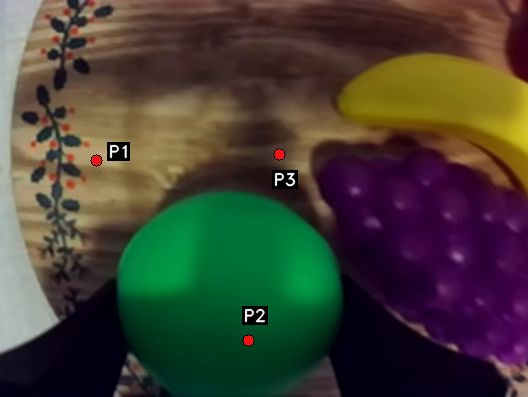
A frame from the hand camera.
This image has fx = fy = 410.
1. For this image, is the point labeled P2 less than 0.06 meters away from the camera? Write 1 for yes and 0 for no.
0
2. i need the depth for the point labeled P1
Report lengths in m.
0.142 meters
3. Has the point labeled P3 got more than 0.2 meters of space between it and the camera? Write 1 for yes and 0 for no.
0
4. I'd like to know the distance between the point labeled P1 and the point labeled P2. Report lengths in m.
0.088 meters
